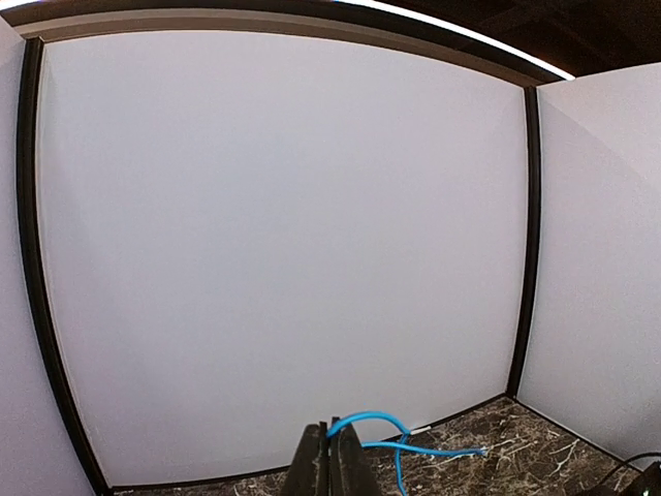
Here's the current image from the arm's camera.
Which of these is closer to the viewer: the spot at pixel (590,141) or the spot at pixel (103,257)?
The spot at pixel (103,257)
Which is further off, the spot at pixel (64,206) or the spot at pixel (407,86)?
The spot at pixel (407,86)
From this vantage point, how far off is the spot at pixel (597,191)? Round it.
0.70 m
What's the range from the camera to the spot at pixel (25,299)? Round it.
0.47 m
